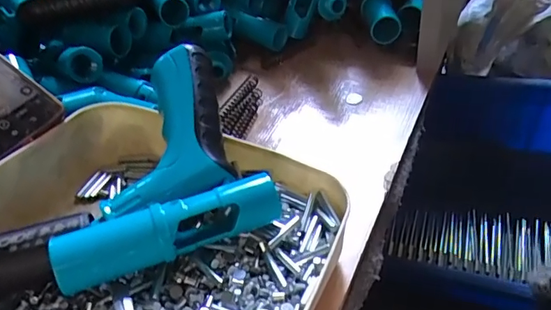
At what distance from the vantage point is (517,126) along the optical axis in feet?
2.201

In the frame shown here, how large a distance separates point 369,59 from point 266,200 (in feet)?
0.931

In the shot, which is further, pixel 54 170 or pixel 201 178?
pixel 54 170

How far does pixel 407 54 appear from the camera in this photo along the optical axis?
1.566 feet

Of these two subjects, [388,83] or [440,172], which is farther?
[440,172]

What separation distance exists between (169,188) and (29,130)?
0.373 ft

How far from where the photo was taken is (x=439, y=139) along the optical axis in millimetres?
730

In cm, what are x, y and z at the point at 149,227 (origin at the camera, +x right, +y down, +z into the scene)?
(-6.5, 3.7, 24.6)

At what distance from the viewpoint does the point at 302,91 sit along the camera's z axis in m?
0.468

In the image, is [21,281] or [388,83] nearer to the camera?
[21,281]

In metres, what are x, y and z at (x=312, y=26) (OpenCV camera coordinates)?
(0.043, -0.147, 0.544)

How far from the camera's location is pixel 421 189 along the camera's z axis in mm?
852

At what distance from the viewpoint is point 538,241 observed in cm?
58.3

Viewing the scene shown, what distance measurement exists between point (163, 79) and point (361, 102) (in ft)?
0.643

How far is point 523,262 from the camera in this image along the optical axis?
0.571m

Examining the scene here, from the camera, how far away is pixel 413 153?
0.386 metres

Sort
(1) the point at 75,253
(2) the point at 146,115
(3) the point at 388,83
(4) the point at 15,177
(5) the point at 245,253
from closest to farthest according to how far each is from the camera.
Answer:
(1) the point at 75,253, (5) the point at 245,253, (4) the point at 15,177, (2) the point at 146,115, (3) the point at 388,83

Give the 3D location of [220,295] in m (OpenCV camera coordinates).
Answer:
(-0.029, 0.073, 0.247)

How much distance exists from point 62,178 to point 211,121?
12.8cm

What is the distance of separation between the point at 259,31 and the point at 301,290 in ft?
1.048

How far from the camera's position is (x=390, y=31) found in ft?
1.509

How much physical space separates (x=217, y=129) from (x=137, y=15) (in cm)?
20.9

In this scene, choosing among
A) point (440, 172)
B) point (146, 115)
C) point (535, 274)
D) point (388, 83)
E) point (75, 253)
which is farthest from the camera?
point (440, 172)
